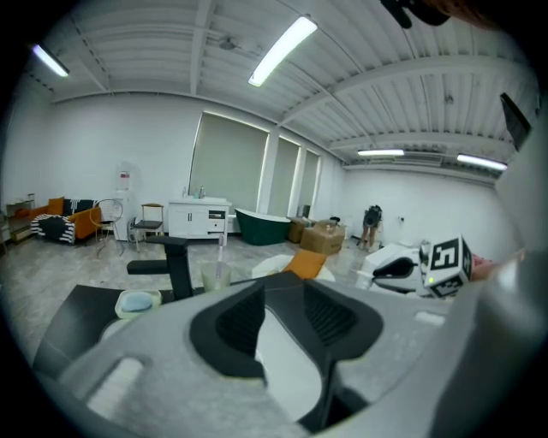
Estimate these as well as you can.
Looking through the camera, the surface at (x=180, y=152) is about 1811 millimeters away.
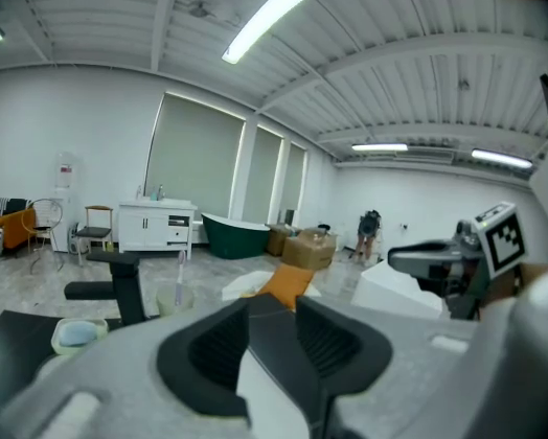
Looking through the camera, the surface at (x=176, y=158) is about 2106 millimeters away.
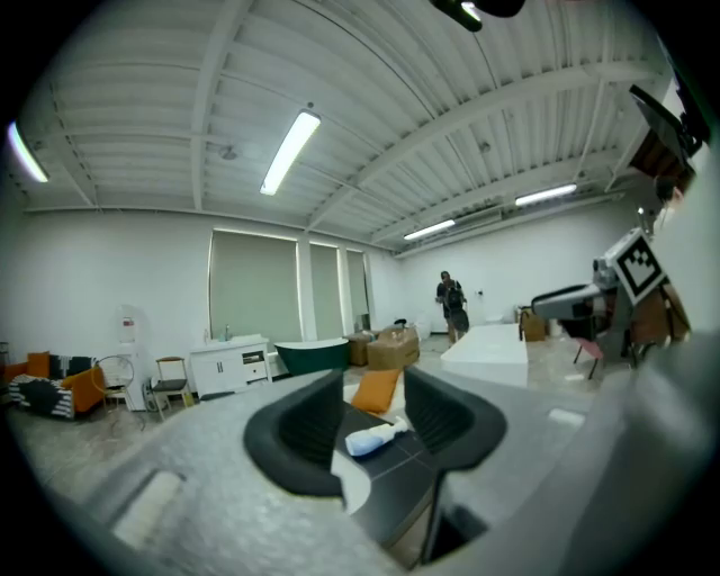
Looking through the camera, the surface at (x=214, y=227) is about 2008 millimeters away.
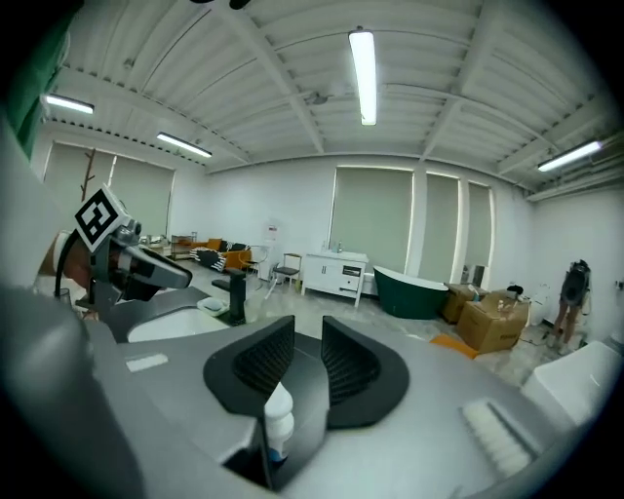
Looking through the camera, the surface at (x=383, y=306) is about 2032 millimeters away.
